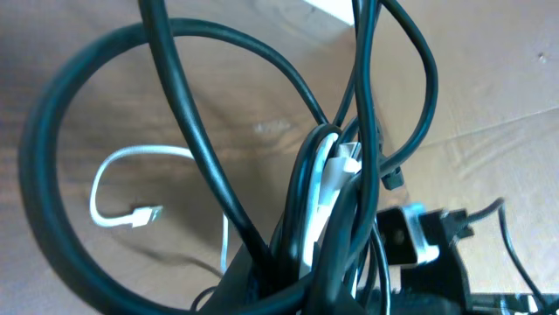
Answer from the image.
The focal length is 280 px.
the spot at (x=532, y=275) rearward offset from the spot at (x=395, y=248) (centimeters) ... 48
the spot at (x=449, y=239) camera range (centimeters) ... 19
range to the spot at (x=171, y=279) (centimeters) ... 27
